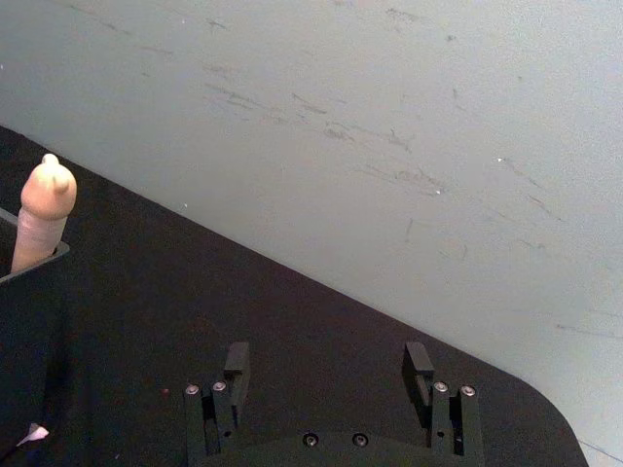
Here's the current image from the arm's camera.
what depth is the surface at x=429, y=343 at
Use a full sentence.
The estimated depth of the surface at x=429, y=343 from the camera is 41.7 centimeters.
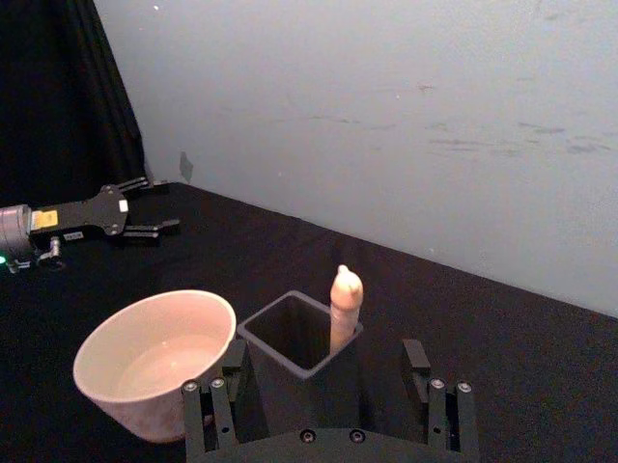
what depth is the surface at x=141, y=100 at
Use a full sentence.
The estimated depth of the surface at x=141, y=100 from the camera is 90.8 centimeters.
